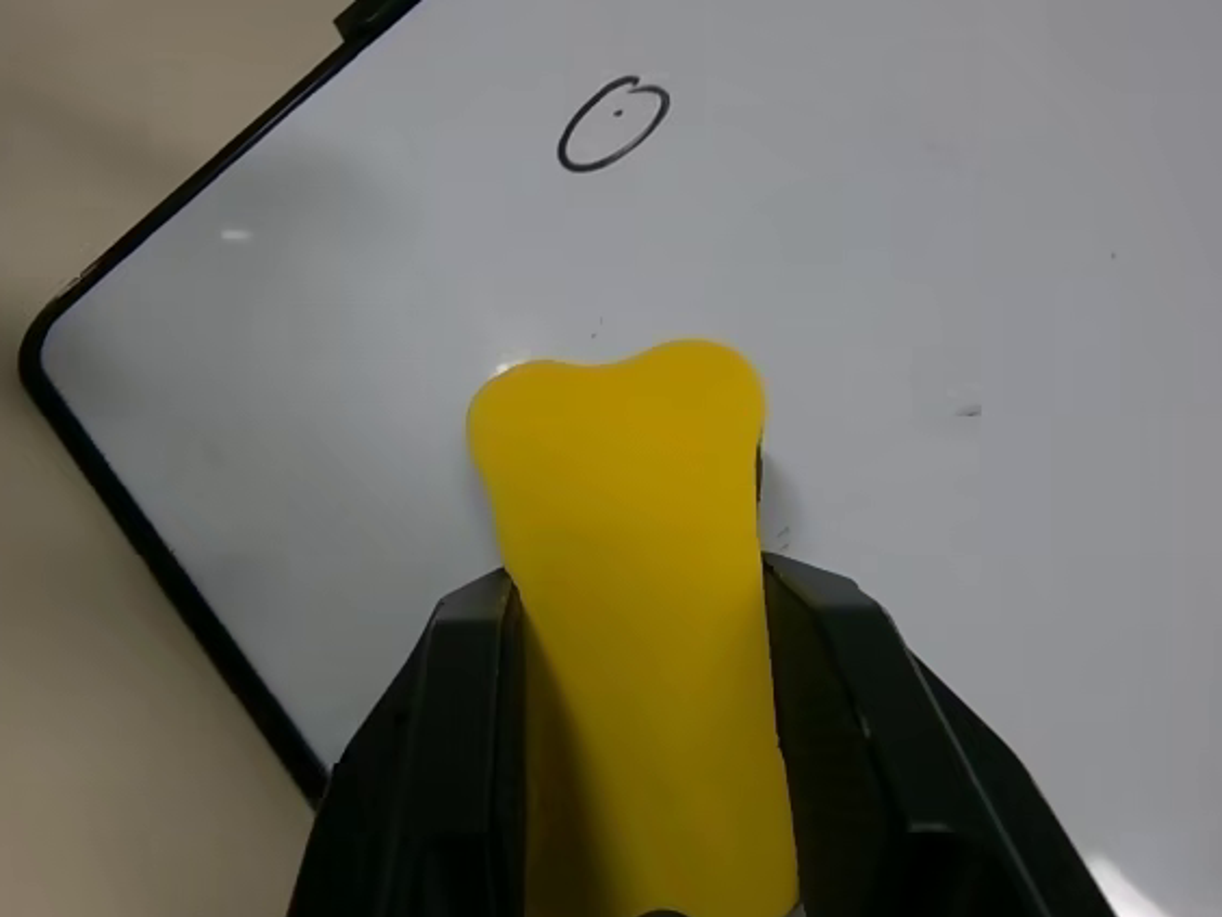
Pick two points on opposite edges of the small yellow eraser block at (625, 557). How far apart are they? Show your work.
Physical span: about 6.1 cm
Edges: (612, 365), (650, 908)
Apparent span = sqrt((650 - 612)^2 + (908 - 365)^2) = 544 px
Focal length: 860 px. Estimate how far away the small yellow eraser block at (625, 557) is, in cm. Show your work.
Distance from the camera = focal length * physical span / apparent span = 860 * 6.1 / 544 = 9.6 cm
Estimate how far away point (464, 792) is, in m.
0.063
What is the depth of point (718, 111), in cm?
14.6
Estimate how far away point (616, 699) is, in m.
0.090
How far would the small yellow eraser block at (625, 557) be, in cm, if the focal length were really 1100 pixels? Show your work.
Distance from the camera = focal length * physical span / apparent span = 1100 * 6.1 / 544 = 12.3 cm
